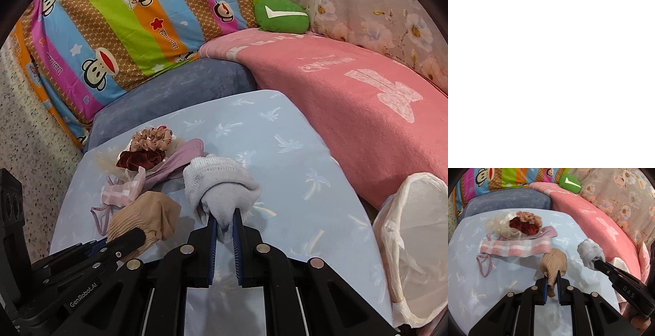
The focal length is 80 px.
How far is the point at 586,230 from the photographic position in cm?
46.9

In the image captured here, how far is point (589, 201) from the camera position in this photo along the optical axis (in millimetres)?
901

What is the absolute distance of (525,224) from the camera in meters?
0.161

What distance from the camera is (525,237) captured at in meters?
0.165

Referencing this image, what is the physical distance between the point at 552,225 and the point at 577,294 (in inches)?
11.25

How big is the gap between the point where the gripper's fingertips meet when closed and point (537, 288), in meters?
0.056

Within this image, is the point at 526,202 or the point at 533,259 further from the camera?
the point at 526,202

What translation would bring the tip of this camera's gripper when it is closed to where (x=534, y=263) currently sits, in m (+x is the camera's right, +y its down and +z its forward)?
(-0.046, -0.008, 0.067)

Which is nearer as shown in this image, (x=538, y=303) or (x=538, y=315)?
(x=538, y=303)

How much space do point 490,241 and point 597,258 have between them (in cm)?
23.9

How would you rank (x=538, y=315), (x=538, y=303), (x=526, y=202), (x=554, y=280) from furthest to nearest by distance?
(x=526, y=202), (x=538, y=315), (x=554, y=280), (x=538, y=303)

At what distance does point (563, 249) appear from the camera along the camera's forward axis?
0.837 feet

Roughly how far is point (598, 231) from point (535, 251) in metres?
0.425

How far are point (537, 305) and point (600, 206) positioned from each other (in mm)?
1208

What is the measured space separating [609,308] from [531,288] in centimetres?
8.0

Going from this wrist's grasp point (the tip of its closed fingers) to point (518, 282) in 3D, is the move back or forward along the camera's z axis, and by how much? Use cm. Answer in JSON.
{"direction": "forward", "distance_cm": 2.7}

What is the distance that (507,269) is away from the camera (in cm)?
16.3

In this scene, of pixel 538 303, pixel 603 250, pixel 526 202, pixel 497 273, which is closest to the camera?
pixel 538 303

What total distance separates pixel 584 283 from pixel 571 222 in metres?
0.299

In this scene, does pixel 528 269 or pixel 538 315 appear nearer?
pixel 538 315

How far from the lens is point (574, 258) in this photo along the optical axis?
9.77 inches

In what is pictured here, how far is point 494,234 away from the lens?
0.199 metres

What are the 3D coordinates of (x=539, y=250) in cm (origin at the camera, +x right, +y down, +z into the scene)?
(-2.3, -0.4, 13.4)

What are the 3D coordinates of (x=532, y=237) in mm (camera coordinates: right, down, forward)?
(-47, -35, 177)

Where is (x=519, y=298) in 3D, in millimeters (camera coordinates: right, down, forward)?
(-34, 47, 66)

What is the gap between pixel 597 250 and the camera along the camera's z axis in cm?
13.6

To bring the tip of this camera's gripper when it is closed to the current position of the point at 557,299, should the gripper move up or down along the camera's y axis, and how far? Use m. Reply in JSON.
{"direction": "down", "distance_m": 0.074}
